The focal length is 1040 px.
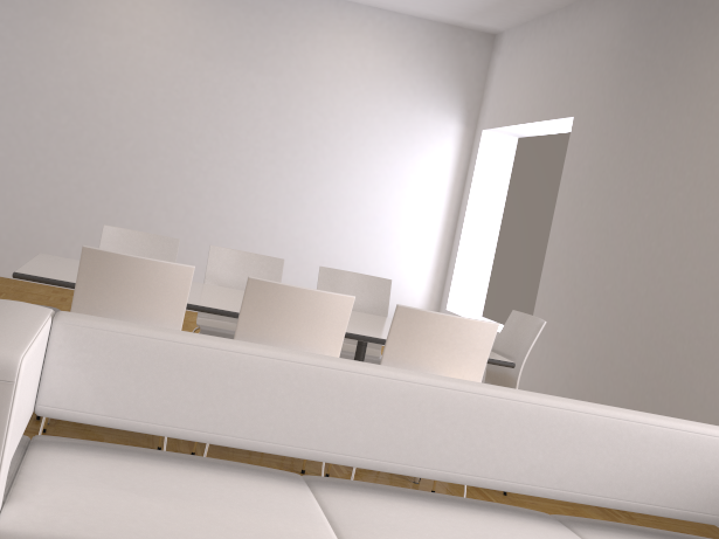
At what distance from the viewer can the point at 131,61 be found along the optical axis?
34.0 ft

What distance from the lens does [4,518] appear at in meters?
2.08

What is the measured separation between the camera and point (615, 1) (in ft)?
27.3

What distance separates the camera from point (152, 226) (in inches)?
416

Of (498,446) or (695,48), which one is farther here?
(695,48)

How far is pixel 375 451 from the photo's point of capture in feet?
9.17

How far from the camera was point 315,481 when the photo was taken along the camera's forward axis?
113 inches

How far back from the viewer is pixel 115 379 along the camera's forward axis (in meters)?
2.64

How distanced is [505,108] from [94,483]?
8.52m

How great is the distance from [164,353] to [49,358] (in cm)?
29

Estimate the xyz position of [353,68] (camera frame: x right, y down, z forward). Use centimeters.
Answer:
(-6, -212, 1086)

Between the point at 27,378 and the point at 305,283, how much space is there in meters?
8.79

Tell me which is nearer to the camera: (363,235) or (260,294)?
(260,294)

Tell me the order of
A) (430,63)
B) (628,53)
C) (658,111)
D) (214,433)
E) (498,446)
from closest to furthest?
(214,433) < (498,446) < (658,111) < (628,53) < (430,63)

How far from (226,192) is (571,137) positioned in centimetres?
373

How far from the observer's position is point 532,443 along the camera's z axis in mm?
2902

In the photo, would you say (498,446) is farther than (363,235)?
No

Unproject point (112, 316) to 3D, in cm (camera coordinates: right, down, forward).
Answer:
(-104, 20, 431)

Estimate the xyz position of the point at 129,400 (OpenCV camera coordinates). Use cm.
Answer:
(-59, 34, 265)

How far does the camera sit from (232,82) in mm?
10612

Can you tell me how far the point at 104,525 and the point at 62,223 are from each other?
8659mm

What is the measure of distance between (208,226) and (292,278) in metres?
1.05

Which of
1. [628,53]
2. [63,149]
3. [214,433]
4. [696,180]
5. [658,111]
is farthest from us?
[63,149]
